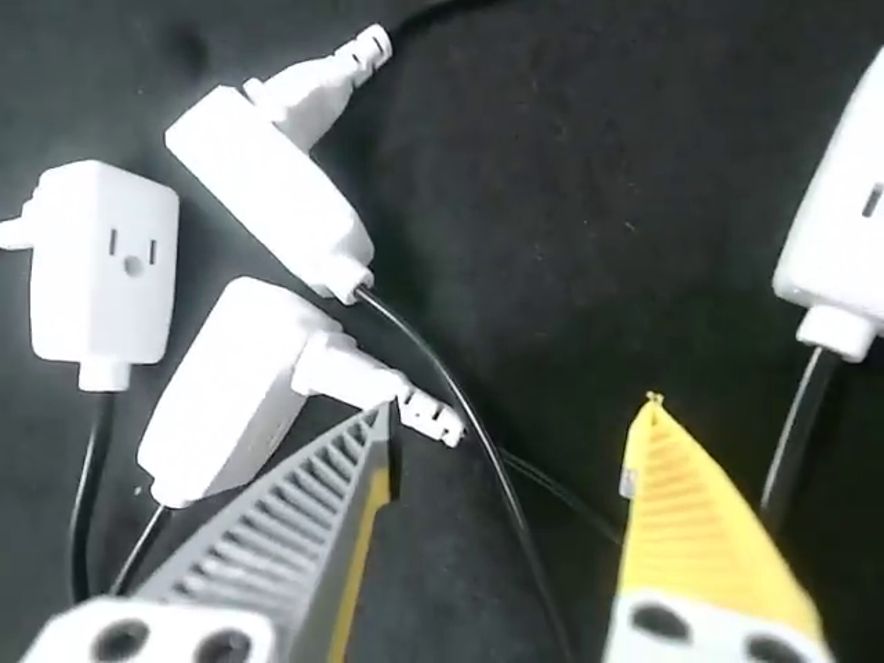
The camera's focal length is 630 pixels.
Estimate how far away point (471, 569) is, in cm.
14.0
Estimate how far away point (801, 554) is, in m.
0.123
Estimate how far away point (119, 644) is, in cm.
7.0
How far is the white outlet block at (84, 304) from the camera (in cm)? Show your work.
True span ≈ 5.6 cm
Opposite edges: (80, 388), (93, 160)
Span in pixels = √((93 − 80)² + (388 − 160)²) = 228 px
Distance from the camera = focal length × true span ÷ span in pixels = 630 × 5.6 ÷ 228 = 15.5 cm
